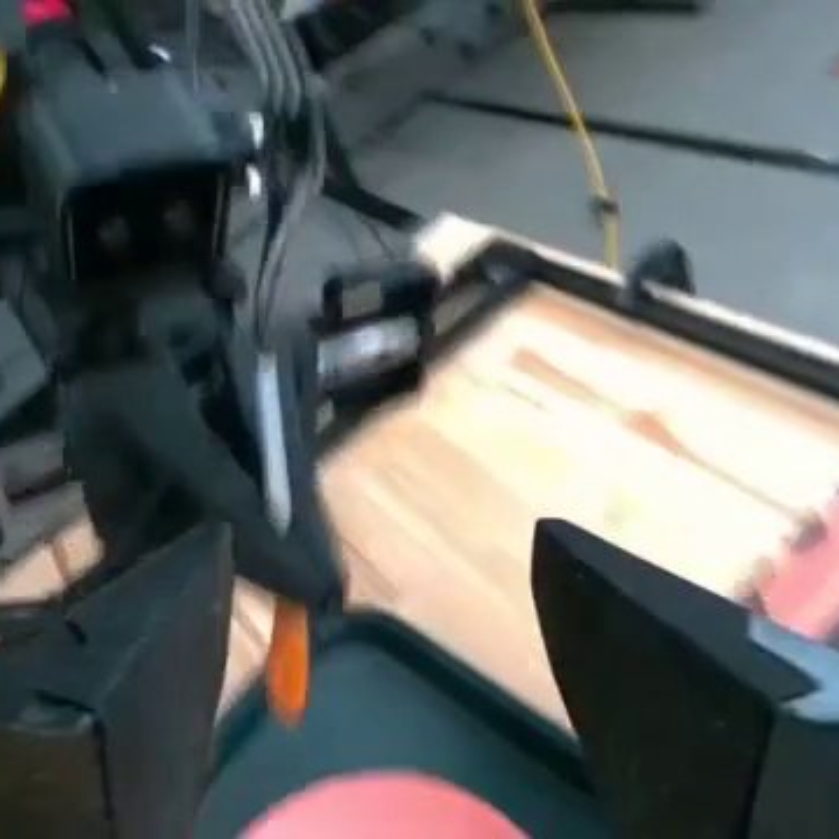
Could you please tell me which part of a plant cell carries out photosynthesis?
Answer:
The chloroplast
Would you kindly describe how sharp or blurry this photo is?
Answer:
The photo is rather blurry, with soft edges throughout.
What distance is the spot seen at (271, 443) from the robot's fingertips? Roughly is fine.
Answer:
86 mm
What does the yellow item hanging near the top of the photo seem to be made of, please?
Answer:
It seems to be a thin, flexible cable or cord, perhaps coated in plastic.
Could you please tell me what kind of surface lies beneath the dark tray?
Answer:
A light wooden tabletop
